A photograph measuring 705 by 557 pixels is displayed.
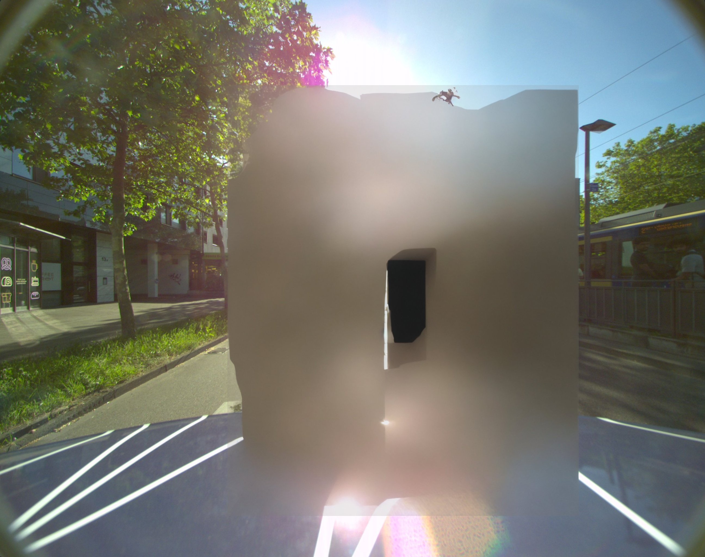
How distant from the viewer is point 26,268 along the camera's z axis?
10257 millimetres

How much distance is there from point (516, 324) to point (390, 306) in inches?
293

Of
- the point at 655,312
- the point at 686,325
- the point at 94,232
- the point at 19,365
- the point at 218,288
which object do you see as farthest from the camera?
the point at 218,288

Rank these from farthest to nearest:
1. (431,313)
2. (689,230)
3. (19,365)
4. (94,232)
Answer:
(94,232)
(431,313)
(689,230)
(19,365)

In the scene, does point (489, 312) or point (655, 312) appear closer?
point (655, 312)

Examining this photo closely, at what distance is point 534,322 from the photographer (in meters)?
6.75

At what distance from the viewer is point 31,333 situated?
24.8 ft

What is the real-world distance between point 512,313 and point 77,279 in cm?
2301

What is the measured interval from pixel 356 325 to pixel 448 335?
314 centimetres

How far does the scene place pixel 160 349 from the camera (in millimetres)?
5211

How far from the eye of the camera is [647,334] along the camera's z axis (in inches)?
172

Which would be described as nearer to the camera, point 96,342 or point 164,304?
point 96,342

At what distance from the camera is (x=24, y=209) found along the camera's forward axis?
10.3 m

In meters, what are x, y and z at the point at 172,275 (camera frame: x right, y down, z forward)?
(-16.99, -0.53, 23.17)

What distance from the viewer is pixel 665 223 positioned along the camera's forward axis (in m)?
6.98

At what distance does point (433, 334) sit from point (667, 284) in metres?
4.50

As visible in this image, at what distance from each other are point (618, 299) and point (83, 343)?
1246 centimetres

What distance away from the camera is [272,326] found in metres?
9.18

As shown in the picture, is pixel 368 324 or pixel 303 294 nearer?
pixel 368 324

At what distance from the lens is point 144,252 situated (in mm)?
22883

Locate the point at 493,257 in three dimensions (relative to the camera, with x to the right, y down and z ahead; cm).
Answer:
(846, -142, 1502)

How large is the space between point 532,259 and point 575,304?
6.32 feet

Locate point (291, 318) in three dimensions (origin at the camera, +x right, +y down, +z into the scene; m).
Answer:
(-2.77, 1.65, 10.97)
